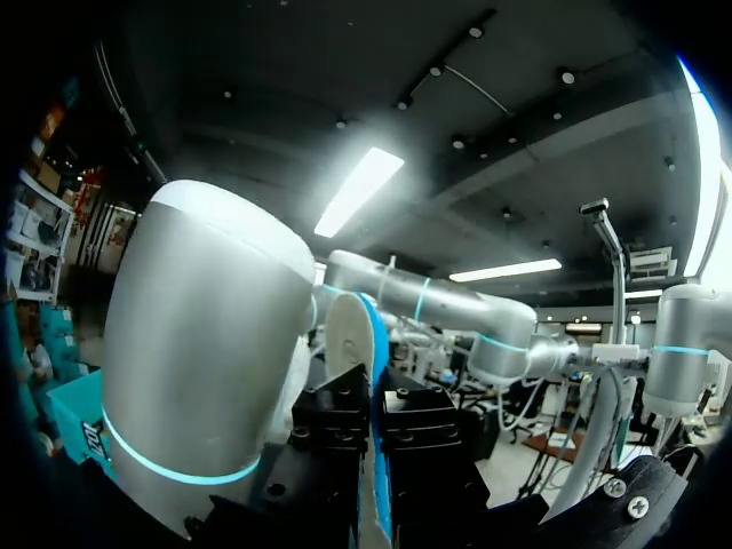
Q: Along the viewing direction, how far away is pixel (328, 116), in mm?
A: I'd estimate 1993 mm.
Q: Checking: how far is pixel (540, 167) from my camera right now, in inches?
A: About 74.3 in.
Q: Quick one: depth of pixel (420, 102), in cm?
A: About 167.3 cm.
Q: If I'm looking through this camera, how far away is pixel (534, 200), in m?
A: Around 2.399 m.
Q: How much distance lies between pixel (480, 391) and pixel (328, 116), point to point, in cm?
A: Just about 313.2 cm.
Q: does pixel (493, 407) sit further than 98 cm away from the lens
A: Yes
